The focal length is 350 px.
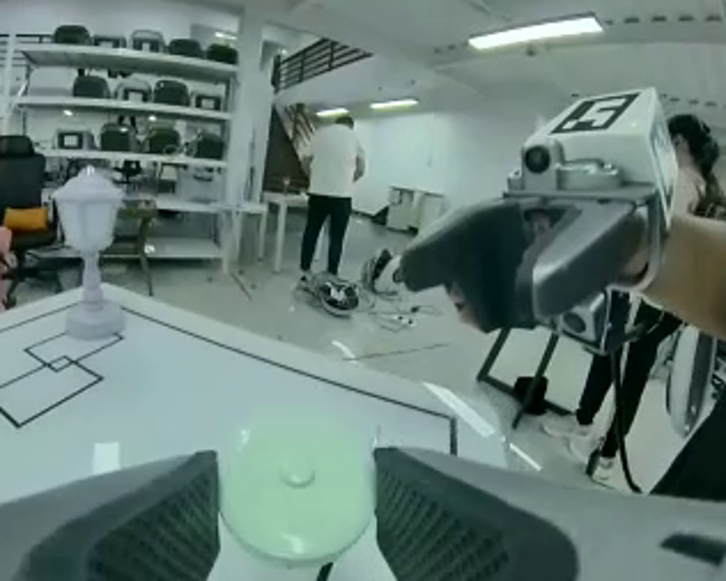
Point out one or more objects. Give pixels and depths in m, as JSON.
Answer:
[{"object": "pale green tape measure", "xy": [295, 497], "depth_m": 0.089}]

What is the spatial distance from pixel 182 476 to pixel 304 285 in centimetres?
299.1

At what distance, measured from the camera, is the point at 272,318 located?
2416 mm

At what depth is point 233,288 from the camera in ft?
9.167

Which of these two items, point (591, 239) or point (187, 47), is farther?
point (187, 47)

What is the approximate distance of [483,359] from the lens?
97.47 inches

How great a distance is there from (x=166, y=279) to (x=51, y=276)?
0.964 meters

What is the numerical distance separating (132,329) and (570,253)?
44.4cm

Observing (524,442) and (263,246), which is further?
(263,246)

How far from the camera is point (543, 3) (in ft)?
8.195

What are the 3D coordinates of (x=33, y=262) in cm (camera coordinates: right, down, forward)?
(-244.4, -20.1, 187.8)

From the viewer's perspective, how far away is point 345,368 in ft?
1.333

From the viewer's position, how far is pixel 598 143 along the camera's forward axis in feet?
0.642

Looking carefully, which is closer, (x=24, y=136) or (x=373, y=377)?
(x=373, y=377)

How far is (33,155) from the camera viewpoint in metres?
1.757

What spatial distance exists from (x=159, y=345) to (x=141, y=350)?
0.024 metres

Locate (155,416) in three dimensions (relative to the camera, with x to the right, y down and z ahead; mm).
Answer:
(-176, 113, 256)

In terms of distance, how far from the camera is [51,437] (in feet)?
0.629
